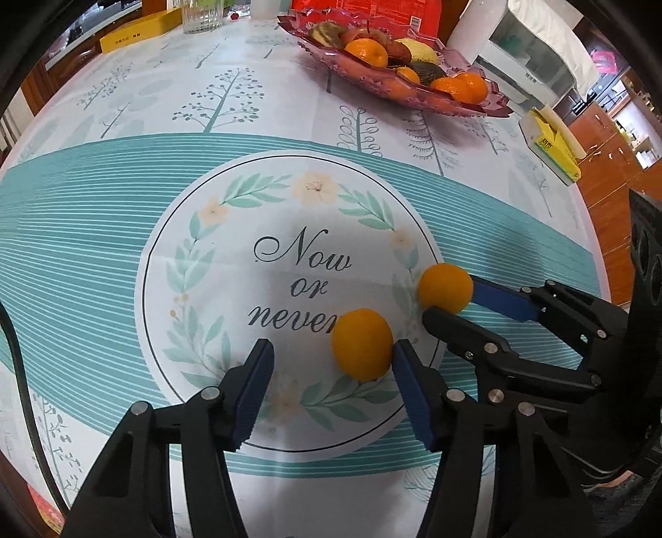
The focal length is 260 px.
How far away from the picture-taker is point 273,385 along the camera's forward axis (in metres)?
0.125

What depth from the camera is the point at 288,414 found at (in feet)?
0.401

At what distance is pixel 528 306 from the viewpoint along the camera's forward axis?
0.121 m

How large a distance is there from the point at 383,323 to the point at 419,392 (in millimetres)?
46

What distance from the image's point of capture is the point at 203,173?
6.04 inches

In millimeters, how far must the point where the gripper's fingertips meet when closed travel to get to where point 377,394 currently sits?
42

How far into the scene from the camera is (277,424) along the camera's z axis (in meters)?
0.119

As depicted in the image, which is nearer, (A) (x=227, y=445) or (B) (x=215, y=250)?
(A) (x=227, y=445)

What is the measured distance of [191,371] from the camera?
117 millimetres

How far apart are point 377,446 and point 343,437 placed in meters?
0.023

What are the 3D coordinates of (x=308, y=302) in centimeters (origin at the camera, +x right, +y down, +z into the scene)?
(-1.2, 1.2, 14.3)

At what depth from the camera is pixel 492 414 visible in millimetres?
66

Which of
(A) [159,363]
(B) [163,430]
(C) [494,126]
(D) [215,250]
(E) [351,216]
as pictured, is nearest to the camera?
(B) [163,430]

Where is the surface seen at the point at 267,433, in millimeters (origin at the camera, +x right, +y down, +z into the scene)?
(-33, 82, 116)

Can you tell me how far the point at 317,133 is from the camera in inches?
7.30

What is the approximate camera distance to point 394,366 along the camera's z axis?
11.7 centimetres

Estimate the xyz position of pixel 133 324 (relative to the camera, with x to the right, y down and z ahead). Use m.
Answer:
(-0.115, 0.026, 0.116)

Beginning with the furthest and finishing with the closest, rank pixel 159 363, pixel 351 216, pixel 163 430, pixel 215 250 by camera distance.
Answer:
pixel 351 216, pixel 215 250, pixel 159 363, pixel 163 430

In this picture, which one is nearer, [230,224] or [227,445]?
[227,445]

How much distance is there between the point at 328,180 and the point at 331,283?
0.251 ft

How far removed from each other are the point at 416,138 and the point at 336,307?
189 millimetres

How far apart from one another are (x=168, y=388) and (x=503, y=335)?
0.237m

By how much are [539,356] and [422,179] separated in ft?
0.656

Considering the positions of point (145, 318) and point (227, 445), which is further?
point (145, 318)

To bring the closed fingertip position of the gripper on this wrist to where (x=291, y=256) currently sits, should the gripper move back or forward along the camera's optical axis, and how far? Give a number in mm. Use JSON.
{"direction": "forward", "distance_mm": 18}

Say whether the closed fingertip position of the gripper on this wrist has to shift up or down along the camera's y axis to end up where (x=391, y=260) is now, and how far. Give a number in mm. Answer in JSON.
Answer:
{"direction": "up", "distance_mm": 48}

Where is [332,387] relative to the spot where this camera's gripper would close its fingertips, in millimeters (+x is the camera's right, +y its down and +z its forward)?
(2, 24, 1)
